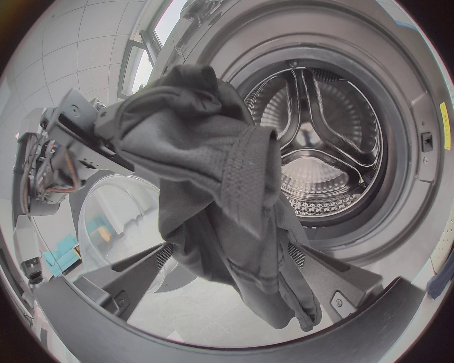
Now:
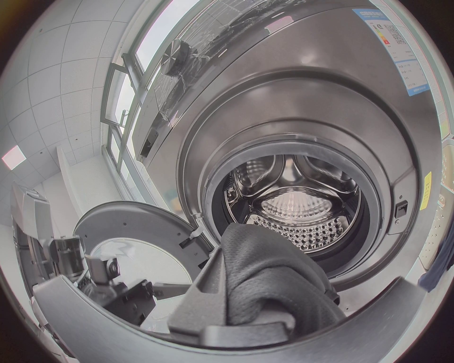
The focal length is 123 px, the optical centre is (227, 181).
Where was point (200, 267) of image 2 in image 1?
hidden
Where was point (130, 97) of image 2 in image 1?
[148, 72]
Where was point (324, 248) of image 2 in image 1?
[340, 211]
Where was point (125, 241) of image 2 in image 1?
[122, 177]
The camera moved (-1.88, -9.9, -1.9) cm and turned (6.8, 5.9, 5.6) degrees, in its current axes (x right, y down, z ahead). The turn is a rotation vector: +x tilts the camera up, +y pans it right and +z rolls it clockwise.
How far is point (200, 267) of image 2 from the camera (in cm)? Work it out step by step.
Match in image 1: hidden, so can't triangulate
Depth by eye: about 26.8 cm
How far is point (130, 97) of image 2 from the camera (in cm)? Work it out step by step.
Match in image 1: (148, 72)
Lens distortion: too large to triangulate
Depth by eye: about 130.8 cm
